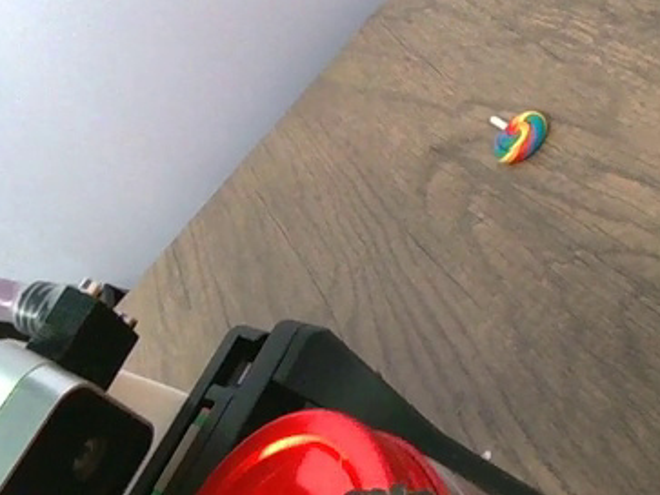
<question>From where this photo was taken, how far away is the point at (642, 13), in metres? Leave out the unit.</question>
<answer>0.320</answer>
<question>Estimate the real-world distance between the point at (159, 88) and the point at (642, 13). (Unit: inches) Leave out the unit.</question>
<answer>15.8</answer>
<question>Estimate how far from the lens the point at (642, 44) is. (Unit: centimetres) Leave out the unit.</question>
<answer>30.8</answer>
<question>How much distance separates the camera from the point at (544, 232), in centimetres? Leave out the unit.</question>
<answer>29.0</answer>
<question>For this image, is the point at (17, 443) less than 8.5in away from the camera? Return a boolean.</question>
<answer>true</answer>
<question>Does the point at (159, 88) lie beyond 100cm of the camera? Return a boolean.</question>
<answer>false</answer>
